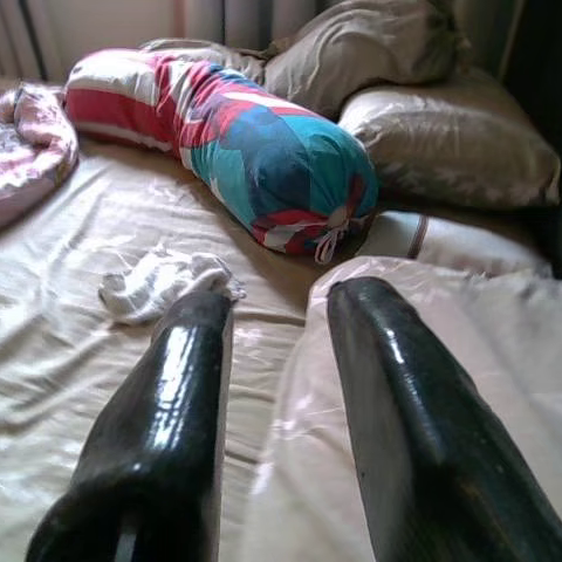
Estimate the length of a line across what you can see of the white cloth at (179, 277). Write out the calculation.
Actual span ~ 18.0 cm
Edge pixels: (101, 297), (226, 266)
Span in pixels = sqrt((226 - 101)**2 + (297 - 266)**2) = 129 px
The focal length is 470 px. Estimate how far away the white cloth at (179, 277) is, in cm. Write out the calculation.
Distance from the camera = focal length * actual span / span in pixels = 470 * 18.0 / 129 = 65.6 cm
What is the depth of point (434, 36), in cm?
86.6
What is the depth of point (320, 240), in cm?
70.9
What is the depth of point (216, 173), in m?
0.80
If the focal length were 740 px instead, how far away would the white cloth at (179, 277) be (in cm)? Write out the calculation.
Distance from the camera = focal length * actual span / span in pixels = 740 * 18.0 / 129 = 103.3 cm
